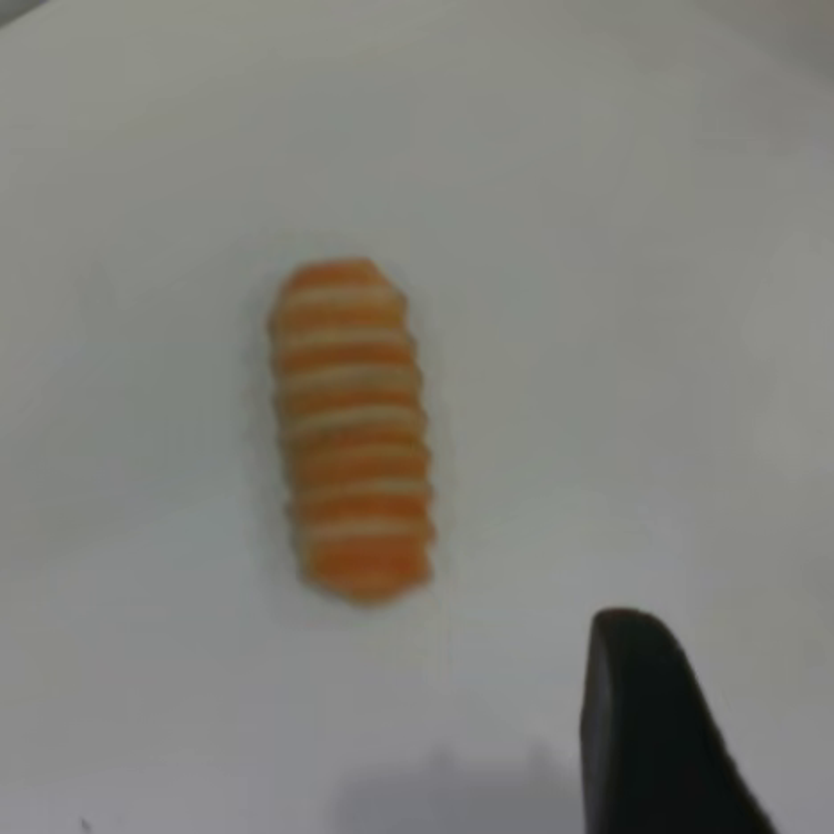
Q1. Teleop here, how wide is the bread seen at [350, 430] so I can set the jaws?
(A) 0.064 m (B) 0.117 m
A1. A

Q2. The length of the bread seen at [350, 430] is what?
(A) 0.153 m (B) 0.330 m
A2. A

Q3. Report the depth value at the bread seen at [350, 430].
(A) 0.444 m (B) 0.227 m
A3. A

